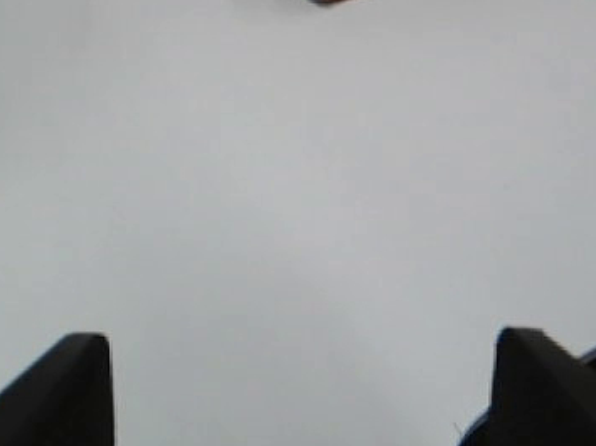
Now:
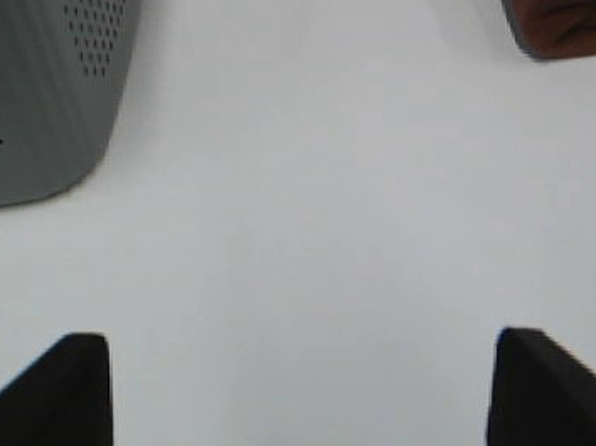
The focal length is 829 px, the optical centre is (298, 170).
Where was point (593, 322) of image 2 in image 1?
[419, 245]
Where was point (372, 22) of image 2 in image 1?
out of view
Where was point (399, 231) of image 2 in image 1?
[223, 202]
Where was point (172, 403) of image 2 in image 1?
hidden
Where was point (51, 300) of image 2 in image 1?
out of view
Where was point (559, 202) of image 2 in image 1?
[368, 139]
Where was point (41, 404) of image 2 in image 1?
on the gripper
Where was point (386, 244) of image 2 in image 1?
[212, 218]
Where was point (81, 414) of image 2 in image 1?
on the gripper
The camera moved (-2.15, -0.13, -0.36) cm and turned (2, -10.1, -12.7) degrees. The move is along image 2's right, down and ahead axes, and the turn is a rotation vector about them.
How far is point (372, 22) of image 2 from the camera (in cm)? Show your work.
Match in image 1: out of view, so can't triangulate
Estimated depth ≈ 54.0 cm
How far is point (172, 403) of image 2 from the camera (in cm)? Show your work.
Match in image 1: hidden, so can't triangulate
Estimated depth ≈ 38.4 cm
